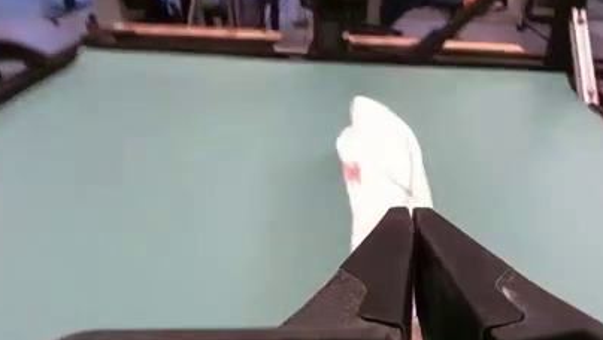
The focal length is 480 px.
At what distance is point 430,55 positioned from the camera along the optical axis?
0.78 metres

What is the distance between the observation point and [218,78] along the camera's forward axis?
2.403 feet

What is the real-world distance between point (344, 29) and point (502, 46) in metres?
0.28

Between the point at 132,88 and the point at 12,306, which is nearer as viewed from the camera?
the point at 12,306

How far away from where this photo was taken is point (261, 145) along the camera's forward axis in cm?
54.3

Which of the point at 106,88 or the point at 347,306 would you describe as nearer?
the point at 347,306

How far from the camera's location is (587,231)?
1.278ft

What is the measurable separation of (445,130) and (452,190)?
0.451ft

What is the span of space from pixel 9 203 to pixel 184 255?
17.8 centimetres

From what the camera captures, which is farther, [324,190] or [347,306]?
[324,190]

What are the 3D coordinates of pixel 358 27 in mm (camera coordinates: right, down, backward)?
(93, -229, -761)

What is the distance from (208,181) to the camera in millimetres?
480

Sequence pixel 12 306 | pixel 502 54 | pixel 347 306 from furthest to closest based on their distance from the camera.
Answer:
pixel 502 54, pixel 12 306, pixel 347 306

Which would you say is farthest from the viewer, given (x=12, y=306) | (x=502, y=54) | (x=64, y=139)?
(x=502, y=54)

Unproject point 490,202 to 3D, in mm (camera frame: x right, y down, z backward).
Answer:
(176, 30, -434)

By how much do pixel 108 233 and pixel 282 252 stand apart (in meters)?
0.14

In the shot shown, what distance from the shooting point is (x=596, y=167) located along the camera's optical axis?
48.2cm

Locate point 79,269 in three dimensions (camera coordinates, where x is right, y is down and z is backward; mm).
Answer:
(-159, 72, -377)

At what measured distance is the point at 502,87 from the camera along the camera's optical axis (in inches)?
27.46

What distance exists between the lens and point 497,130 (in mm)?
567

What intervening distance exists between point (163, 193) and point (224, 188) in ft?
0.18

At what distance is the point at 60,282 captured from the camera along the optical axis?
365 millimetres

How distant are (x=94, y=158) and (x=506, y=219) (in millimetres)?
409
